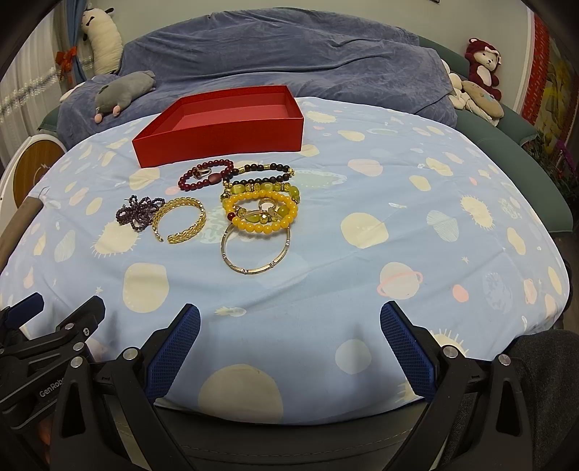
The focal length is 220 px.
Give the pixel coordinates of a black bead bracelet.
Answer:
(263,174)

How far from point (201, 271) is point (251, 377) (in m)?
0.089

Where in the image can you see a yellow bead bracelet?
(261, 214)

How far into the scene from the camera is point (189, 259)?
0.568 ft

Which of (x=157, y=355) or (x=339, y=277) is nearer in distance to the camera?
(x=157, y=355)

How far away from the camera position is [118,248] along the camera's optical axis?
0.177m

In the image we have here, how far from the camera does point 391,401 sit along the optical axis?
0.108 meters

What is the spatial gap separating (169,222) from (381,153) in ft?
0.983

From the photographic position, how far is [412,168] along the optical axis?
0.279 meters

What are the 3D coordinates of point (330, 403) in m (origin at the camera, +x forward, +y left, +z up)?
(0.110, -0.024, -0.098)

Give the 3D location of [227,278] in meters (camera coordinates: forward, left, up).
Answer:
(0.164, 0.048, -0.026)

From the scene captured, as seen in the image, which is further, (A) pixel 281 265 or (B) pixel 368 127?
(B) pixel 368 127

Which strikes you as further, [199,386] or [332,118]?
[332,118]

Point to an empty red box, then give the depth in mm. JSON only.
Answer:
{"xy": [224, 125], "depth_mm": 244}

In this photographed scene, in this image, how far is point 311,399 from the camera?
0.112m

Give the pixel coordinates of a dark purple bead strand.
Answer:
(137, 214)

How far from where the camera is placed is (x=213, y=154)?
0.274 m

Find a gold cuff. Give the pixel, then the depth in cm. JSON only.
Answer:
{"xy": [180, 225], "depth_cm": 19.9}

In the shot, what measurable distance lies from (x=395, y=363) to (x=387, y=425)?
0.045m

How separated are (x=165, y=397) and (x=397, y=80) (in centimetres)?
140.5

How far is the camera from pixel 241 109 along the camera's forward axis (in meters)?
0.411

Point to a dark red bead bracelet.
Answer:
(206, 174)

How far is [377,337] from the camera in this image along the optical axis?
136mm
